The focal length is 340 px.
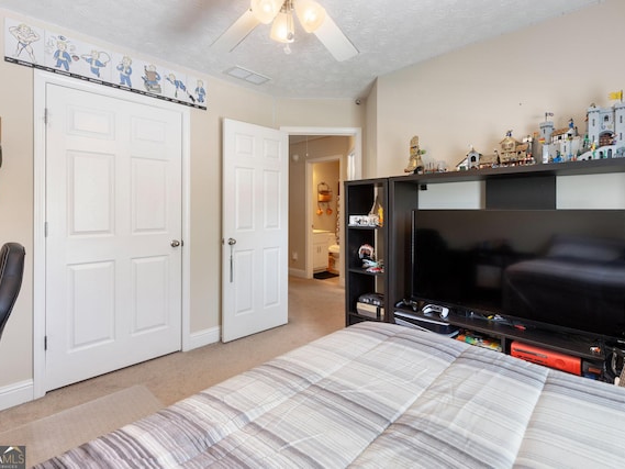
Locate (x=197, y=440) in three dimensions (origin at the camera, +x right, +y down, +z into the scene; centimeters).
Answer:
(-27, 49, 79)

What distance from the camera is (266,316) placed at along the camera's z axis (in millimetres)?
3421

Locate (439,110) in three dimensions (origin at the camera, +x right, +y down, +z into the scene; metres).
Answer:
(1.02, -0.99, 2.70)

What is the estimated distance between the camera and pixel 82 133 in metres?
2.32

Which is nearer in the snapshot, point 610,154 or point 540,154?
point 610,154

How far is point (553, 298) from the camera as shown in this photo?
76.6 inches

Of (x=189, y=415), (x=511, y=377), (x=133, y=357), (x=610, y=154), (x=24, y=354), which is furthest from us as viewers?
(x=133, y=357)

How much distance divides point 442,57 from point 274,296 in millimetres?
2615

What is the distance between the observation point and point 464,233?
227 cm

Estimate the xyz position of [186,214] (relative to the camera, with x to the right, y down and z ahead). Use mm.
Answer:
(-1084, -170, 2866)

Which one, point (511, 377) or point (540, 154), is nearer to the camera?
point (511, 377)

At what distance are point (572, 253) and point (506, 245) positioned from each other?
324 mm

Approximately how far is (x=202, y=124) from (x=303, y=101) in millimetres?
1174

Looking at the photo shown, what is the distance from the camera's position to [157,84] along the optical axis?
2669 mm

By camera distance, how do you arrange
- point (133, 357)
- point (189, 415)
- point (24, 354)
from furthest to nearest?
point (133, 357) > point (24, 354) > point (189, 415)

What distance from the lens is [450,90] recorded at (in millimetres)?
2636

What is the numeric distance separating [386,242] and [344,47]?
1373 mm

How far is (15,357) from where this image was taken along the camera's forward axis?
2108 millimetres

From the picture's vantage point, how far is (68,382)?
7.60ft

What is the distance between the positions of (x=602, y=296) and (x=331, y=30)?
6.34 feet

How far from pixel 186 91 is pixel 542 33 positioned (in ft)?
8.66

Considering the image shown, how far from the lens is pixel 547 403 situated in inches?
38.3
